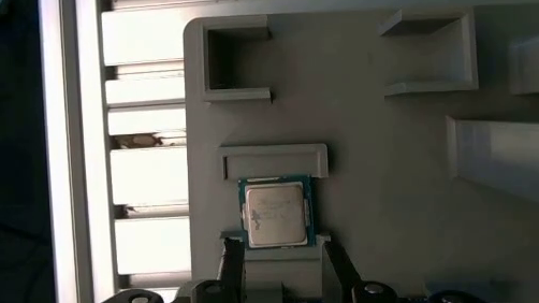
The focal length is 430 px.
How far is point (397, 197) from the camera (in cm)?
22.8
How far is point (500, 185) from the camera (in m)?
0.181
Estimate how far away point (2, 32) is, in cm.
109.2
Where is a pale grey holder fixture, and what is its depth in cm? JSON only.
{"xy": [226, 37], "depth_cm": 21.7}
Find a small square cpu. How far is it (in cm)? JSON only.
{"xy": [275, 204], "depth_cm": 21.8}
